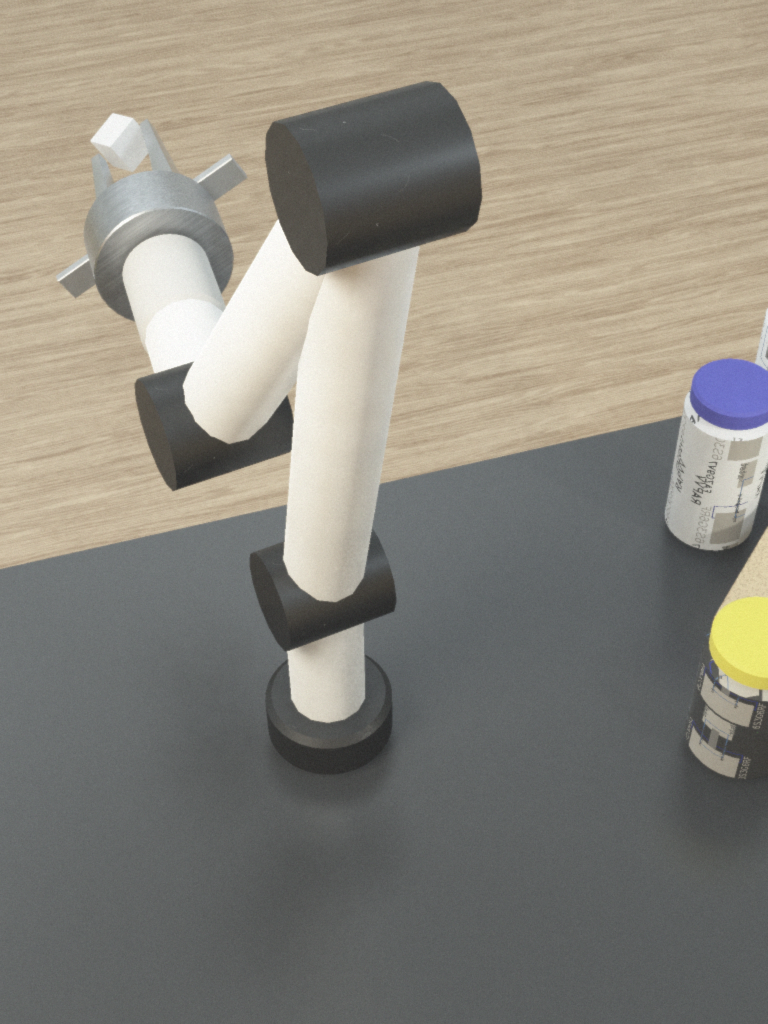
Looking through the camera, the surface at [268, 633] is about 101.4 centimeters away.
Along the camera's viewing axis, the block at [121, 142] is 95.3 centimeters out.
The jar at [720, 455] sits 98.9 centimeters from the camera.
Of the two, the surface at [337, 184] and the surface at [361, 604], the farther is the surface at [361, 604].
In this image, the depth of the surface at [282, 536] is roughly 107.3 centimeters.
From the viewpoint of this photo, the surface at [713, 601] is 103.0 centimeters away.
